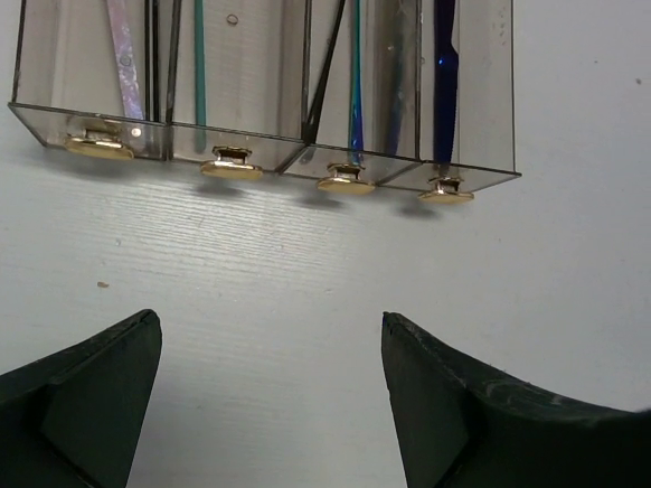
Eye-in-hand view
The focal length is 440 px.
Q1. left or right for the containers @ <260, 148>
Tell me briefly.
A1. The containers @ <260, 148>? left.

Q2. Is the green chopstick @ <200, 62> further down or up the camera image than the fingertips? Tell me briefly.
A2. In the camera image, the green chopstick @ <200, 62> appears further up.

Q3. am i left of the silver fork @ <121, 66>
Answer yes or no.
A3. no

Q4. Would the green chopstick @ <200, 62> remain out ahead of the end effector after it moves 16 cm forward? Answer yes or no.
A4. yes

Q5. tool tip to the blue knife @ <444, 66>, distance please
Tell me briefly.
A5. About 32.2 cm.

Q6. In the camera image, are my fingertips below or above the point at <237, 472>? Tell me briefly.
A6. In the camera image, the fingertips are above the point at <237, 472>.

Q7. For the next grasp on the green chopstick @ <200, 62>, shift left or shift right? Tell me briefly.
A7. It's left for the green chopstick @ <200, 62>.

